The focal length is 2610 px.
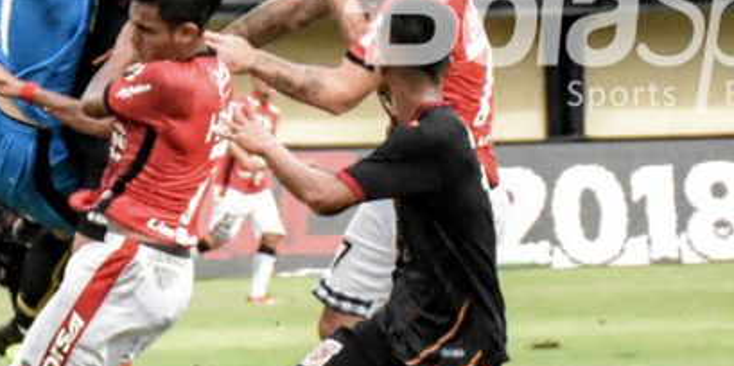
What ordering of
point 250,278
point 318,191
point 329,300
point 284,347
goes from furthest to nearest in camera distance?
point 250,278, point 284,347, point 329,300, point 318,191

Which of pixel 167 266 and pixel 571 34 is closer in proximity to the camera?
pixel 167 266

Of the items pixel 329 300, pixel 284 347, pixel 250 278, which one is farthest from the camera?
pixel 250 278

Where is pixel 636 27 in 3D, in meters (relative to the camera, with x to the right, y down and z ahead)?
(3.20, -1.85, 31.26)

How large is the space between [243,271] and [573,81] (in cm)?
570

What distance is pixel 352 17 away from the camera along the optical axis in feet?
29.9

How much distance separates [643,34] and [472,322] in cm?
2296

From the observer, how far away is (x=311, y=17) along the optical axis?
9.67 meters

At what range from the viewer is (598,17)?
30142 millimetres

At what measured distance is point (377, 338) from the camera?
8.95 meters

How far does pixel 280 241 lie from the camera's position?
26118mm

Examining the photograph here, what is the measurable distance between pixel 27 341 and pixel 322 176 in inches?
58.9

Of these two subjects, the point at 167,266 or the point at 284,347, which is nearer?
the point at 167,266

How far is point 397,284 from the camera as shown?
8985 mm

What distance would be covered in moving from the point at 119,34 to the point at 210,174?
646mm

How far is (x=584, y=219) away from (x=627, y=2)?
325 cm

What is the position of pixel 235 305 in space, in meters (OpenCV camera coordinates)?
(-1.15, 1.08, 23.00)

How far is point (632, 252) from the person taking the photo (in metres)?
27.1

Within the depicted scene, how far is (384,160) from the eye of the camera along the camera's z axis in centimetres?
853

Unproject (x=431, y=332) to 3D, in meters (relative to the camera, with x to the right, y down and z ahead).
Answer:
(0.22, 0.50, 8.82)

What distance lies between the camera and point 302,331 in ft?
66.6

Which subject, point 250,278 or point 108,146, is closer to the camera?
point 108,146

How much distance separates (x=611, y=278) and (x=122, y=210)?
16261 mm
